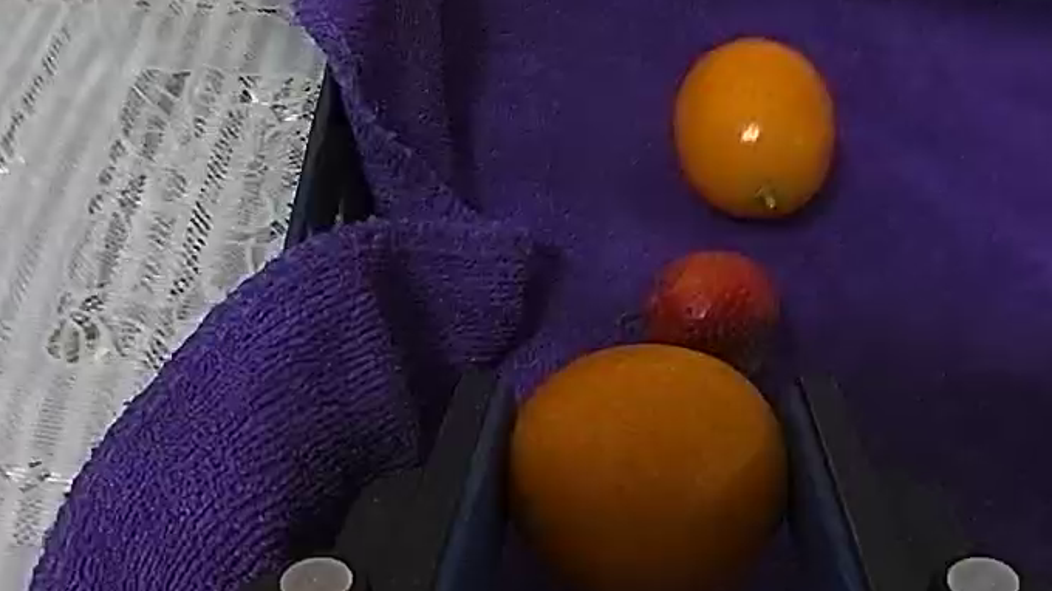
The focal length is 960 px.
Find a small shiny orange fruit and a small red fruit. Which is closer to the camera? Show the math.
Small shiny orange fruit: pixel (755, 127), depth: about 17.7 cm
Small red fruit: pixel (712, 297), depth: about 15.0 cm
Depths: 15.0 < 17.7
Closer: small red fruit
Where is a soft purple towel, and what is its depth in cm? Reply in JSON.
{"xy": [1003, 78], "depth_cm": 25.3}
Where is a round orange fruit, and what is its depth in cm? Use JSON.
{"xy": [647, 475], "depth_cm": 9.9}
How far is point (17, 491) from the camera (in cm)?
11.9
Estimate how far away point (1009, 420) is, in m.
0.169
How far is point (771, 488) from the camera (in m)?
0.104
